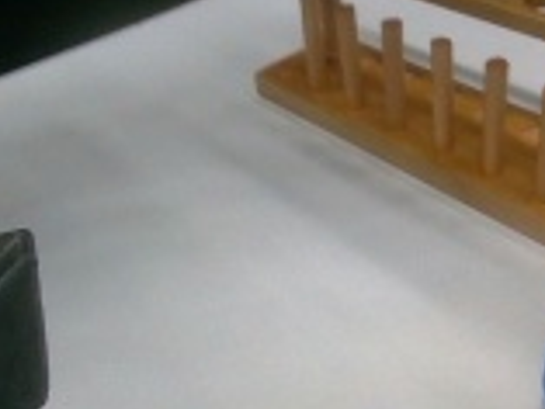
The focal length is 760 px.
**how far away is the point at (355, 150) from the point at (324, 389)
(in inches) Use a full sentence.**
The actual distance between the point at (324, 389) and the point at (355, 150) is close to 6.2 in.

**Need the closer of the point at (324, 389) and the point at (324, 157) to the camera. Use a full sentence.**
Looking at the point at (324, 389) and the point at (324, 157), the camera sits closer to the point at (324, 389).

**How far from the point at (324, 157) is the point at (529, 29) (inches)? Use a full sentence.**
The point at (529, 29) and the point at (324, 157) sit about 5.0 in from each other.

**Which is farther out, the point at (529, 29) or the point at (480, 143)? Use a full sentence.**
In this photo, of the point at (529, 29) and the point at (480, 143), the more distant one is the point at (480, 143).

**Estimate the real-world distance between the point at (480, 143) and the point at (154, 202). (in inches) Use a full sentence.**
Measured in 3D, the distance from the point at (480, 143) to the point at (154, 202) is 6.5 in.

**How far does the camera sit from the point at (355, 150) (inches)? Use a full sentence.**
The z-distance from the camera to the point at (355, 150) is 15.8 in.

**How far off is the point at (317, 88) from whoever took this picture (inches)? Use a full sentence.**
Looking through the camera, the point at (317, 88) is about 16.6 in away.

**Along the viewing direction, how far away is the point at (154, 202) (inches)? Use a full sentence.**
The image puts the point at (154, 202) at a depth of 15.4 in.

